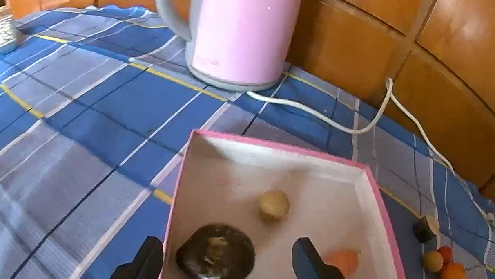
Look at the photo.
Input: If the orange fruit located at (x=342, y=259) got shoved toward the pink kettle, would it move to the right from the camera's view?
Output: No
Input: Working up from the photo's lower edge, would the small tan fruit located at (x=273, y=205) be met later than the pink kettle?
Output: No
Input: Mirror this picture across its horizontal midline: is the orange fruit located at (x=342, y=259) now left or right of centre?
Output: Right
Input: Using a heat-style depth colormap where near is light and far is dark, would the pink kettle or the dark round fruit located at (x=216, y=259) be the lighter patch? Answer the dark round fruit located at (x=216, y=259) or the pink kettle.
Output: The dark round fruit
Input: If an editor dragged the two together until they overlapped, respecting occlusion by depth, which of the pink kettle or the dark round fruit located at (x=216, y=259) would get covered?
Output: The pink kettle
